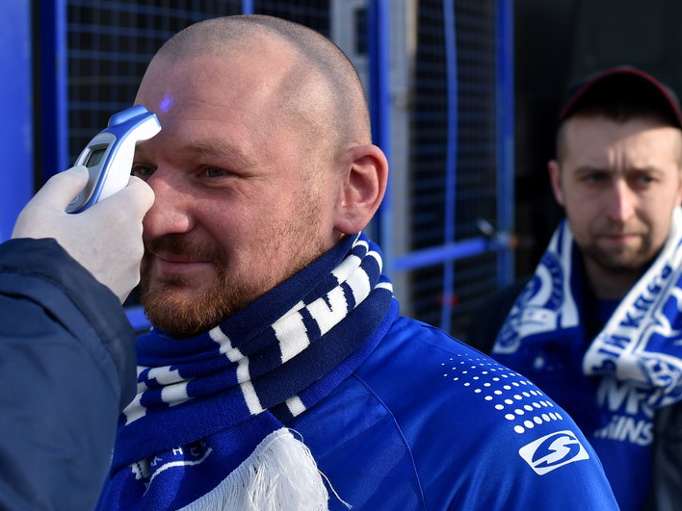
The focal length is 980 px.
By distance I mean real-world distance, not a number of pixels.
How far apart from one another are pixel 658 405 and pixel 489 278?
3.55 meters

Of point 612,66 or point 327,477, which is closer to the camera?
point 327,477

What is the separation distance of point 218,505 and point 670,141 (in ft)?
5.25

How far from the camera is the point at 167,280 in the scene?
4.14ft

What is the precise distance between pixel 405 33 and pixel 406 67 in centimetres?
18

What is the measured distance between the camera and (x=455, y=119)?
494 cm

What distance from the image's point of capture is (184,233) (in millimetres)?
1263

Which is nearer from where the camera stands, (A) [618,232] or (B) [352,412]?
(B) [352,412]

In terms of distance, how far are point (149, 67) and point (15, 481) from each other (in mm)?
801

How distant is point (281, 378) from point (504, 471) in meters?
0.29

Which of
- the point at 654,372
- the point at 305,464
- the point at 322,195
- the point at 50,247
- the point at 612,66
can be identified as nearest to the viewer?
the point at 50,247

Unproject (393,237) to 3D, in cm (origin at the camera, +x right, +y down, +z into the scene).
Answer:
(27, -9, 507)

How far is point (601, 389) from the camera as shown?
79.7 inches

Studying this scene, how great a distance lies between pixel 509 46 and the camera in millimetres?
5264

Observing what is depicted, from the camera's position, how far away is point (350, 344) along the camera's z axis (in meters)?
1.24

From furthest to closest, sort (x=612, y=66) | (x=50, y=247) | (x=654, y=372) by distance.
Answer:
1. (x=612, y=66)
2. (x=654, y=372)
3. (x=50, y=247)

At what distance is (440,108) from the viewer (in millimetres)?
5325

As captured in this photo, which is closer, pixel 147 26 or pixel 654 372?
pixel 654 372

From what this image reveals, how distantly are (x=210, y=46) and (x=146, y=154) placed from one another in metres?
0.17

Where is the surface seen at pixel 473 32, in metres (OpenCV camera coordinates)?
(0.74, -1.25, 5.42)

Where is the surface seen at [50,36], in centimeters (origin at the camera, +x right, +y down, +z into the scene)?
(-90, -68, 310)

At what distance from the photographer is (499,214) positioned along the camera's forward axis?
5.35 meters

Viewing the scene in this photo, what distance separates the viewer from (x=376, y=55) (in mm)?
4316
